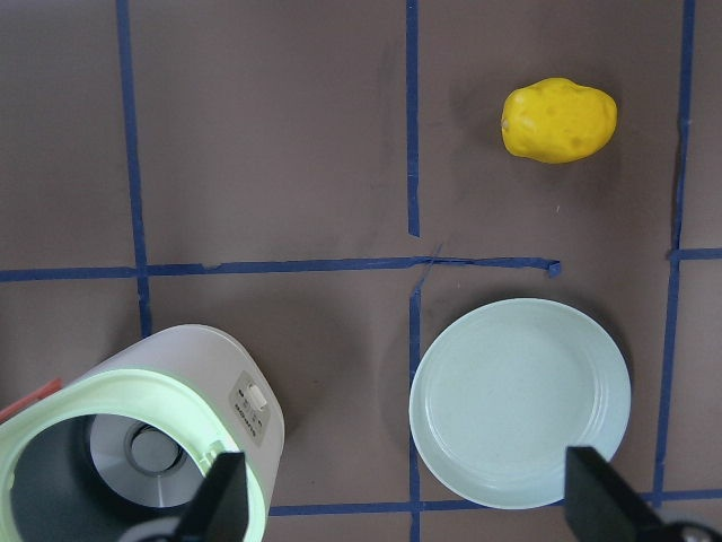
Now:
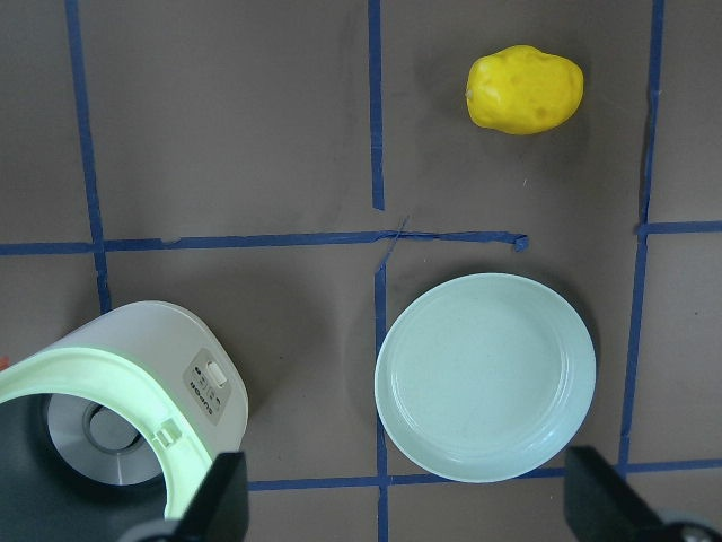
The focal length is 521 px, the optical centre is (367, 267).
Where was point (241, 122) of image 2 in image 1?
[282, 151]
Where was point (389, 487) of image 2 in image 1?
[421, 513]
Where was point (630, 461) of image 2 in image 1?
[664, 489]
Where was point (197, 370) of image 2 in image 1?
[241, 393]
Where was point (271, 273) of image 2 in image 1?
[308, 298]
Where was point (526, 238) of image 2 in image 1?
[559, 264]
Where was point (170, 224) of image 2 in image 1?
[212, 249]
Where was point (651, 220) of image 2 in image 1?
[683, 246]
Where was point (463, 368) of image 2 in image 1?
[497, 393]
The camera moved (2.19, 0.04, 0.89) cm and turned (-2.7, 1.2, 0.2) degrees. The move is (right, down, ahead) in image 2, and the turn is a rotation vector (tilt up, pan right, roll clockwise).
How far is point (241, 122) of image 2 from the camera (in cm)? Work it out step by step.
Match in image 1: (282, 151)
Lens distortion: small
Without the rotation = (282, 151) rotated by (2.7, -1.2, -0.2) degrees = (269, 125)
Shift in x = 269 - 241 = 28 px
Pixels from centre = 269 - 367 = -98 px
Depth = (focal length × move right - pixels from centre × move ahead) / shift = (521 × 2.19 - (-98) × 0.89) / 28 = (1140.99 - (-87.22)) / 28 = 1228.21 / 28 = 43.9 cm
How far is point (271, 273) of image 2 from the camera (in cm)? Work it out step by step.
Match in image 1: (308, 298)
Lens distortion: small
Without the rotation = (308, 298) rotated by (2.7, -1.2, -0.2) degrees = (297, 274)
Shift in x = 297 - 271 = 26 px
Pixels from centre = 297 - 367 = -70 px
Depth = (focal length × move right - pixels from centre × move ahead) / shift = (521 × 2.19 - (-70) × 0.89) / 26 = (1140.99 - (-62.3)) / 26 = 1203.29 / 26 = 46.3 cm
